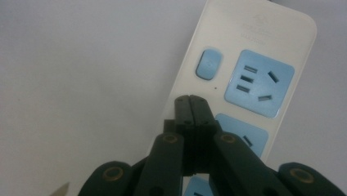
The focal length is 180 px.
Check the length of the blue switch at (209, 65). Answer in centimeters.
About 2.0 centimeters
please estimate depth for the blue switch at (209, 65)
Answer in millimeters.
About 110 millimeters
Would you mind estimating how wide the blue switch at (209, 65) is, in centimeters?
About 1.2 centimeters
